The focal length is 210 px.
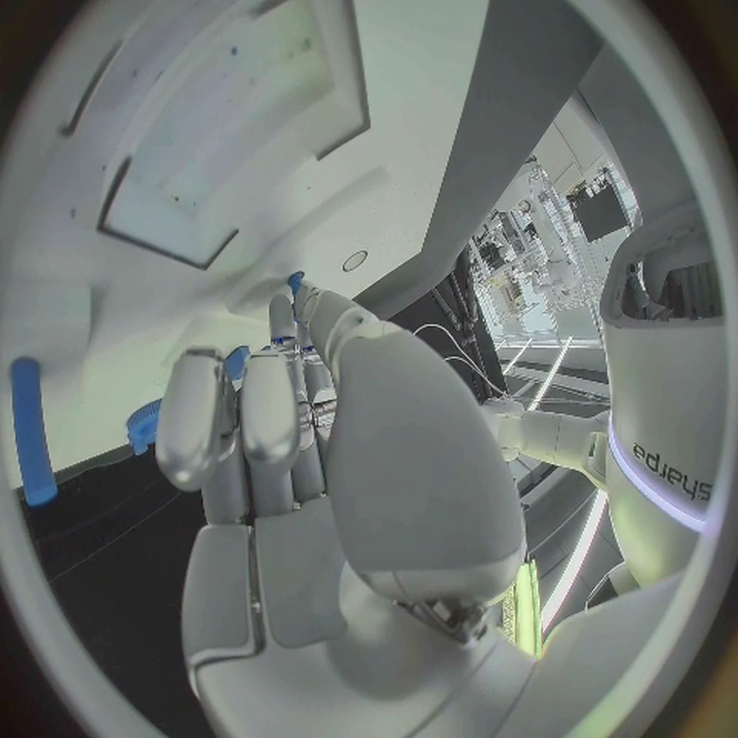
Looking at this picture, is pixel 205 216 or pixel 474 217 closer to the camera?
pixel 205 216

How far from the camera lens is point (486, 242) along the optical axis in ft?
8.875

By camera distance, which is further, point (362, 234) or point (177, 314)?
point (362, 234)

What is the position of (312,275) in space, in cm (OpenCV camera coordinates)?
(-3.5, -5.3, 14.1)

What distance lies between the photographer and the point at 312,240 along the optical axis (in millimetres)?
108

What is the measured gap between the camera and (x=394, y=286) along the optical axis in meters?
0.339

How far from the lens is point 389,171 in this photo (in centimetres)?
9.3

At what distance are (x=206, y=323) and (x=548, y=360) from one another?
184.95 inches

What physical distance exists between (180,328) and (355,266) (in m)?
0.137

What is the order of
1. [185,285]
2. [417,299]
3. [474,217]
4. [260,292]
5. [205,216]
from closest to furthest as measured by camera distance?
[205,216], [185,285], [260,292], [474,217], [417,299]

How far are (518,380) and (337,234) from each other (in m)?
4.358

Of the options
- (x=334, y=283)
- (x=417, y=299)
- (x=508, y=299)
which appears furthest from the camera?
(x=508, y=299)

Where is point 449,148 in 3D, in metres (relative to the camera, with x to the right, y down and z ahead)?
(0.055, -0.110, 0.095)

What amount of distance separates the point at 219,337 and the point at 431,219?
20.4cm

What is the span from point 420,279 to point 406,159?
1.093ft

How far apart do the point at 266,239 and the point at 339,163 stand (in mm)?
44

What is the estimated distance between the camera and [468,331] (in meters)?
0.654

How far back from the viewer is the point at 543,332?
3.051 metres

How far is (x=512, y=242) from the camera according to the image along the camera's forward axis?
241.7 cm

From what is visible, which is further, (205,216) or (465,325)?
(465,325)

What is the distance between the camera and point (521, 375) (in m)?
3.275

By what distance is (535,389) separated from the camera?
304.2 centimetres

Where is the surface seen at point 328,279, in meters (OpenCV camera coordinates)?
(-0.027, -0.058, 0.161)
